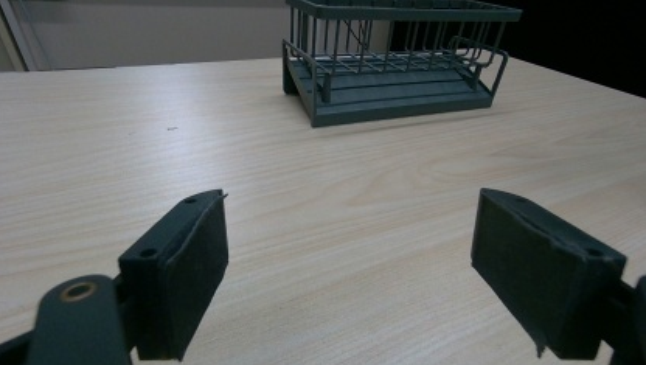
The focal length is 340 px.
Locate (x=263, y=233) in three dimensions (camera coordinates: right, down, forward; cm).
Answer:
(-3.5, 3.0, 20.0)

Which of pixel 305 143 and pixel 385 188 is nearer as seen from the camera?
pixel 385 188

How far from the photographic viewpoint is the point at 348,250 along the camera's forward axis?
0.636ft

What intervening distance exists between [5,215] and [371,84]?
1.030 feet

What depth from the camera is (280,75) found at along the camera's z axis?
44.7cm

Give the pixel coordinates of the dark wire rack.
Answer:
(395, 62)

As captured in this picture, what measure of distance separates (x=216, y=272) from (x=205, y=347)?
69 millimetres

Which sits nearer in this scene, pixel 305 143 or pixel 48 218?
pixel 48 218

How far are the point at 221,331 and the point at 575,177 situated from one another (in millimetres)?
298

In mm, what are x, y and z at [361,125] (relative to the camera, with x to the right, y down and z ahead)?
(38, -57, 336)

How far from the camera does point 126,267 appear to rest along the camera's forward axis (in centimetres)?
6.4

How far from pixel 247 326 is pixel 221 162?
0.143 metres

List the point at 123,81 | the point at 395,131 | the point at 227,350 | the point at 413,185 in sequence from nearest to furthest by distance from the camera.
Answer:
the point at 227,350
the point at 413,185
the point at 395,131
the point at 123,81

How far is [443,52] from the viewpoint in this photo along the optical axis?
0.436m

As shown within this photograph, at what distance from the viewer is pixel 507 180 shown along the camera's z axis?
27.0 centimetres

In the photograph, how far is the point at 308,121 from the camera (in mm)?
334

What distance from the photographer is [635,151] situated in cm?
33.3

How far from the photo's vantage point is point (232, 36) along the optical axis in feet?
5.160
